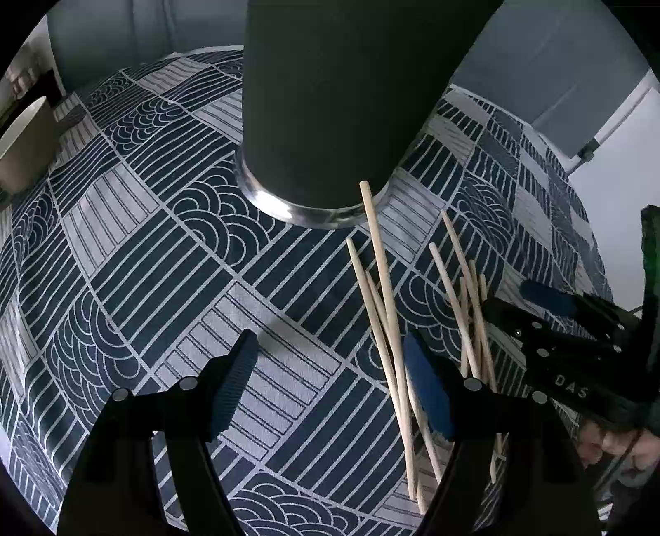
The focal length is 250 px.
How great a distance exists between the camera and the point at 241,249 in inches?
5.51

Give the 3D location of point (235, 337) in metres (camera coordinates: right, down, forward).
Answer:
(-0.048, 0.036, 0.122)

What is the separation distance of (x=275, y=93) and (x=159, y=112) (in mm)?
181

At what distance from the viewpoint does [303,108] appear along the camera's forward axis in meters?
0.087

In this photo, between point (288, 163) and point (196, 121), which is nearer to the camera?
point (288, 163)

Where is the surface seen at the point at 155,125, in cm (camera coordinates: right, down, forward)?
(-15.5, -12.8, 16.0)

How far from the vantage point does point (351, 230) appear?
0.160m

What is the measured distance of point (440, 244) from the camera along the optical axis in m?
0.173

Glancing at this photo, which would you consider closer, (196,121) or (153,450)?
(153,450)

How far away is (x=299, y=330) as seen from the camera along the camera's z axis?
0.430 ft

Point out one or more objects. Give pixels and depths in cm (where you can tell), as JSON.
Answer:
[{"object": "beige mug", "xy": [25, 140]}, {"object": "tall black cup", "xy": [330, 103], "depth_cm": 8.2}]

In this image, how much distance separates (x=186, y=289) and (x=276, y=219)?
68 millimetres

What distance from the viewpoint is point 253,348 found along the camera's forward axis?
0.110 meters

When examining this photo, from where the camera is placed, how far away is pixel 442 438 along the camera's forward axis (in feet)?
0.400

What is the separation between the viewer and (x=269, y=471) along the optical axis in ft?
0.324

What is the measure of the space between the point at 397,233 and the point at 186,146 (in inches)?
6.83

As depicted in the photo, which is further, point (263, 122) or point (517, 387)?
point (517, 387)

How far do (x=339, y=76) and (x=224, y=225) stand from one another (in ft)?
0.351
